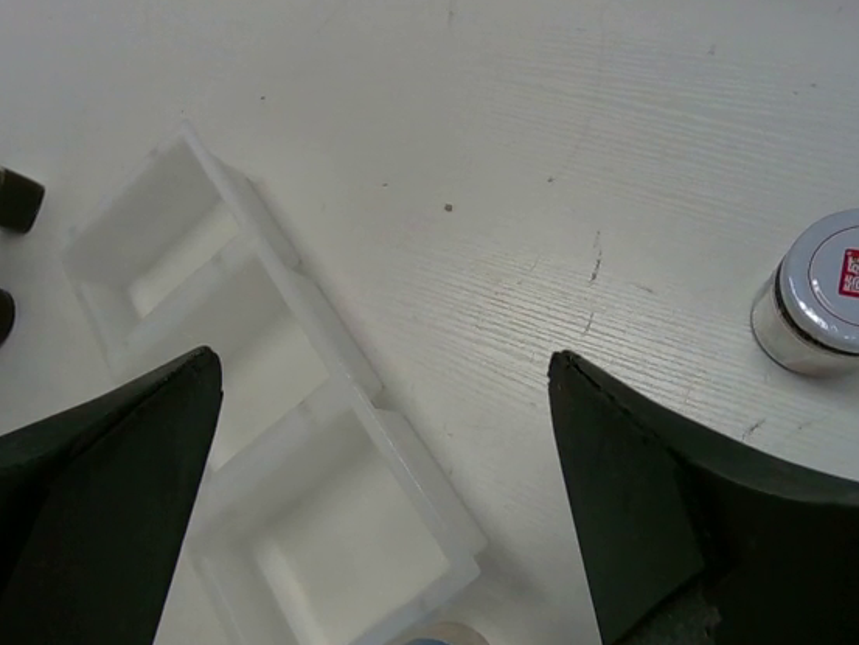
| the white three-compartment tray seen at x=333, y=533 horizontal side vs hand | left |
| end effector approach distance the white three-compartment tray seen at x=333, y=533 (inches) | 2 |
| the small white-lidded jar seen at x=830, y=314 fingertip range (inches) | 8 |
